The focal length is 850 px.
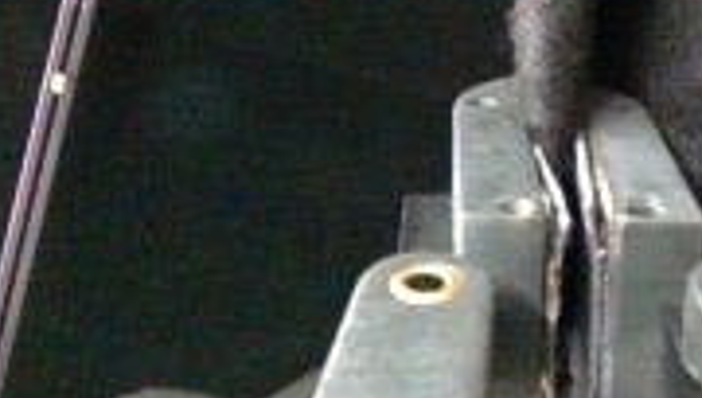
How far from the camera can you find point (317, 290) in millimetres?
1440

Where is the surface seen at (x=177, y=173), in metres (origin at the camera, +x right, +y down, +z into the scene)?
(-0.252, -0.041, 1.312)

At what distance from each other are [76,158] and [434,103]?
535 mm

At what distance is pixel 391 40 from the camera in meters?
1.29

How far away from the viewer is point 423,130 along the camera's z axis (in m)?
1.36

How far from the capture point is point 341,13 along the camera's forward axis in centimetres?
126.3

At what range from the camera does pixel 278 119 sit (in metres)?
1.31

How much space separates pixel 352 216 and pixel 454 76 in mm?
280

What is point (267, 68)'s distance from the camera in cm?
127.4

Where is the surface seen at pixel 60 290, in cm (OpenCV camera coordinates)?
(-42.2, 13.0, 134.7)

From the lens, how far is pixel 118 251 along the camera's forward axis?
1.34 m

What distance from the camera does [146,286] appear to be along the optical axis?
137.5 centimetres

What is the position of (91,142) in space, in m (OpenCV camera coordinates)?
(-0.363, -0.084, 1.266)

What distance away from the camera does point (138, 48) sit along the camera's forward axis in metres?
1.23
